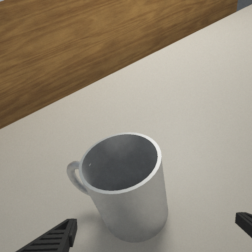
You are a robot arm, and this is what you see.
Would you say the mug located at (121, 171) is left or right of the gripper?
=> The mug located at (121, 171)? left.
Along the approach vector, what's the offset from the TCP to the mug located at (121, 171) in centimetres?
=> I'd say 14.4 cm.
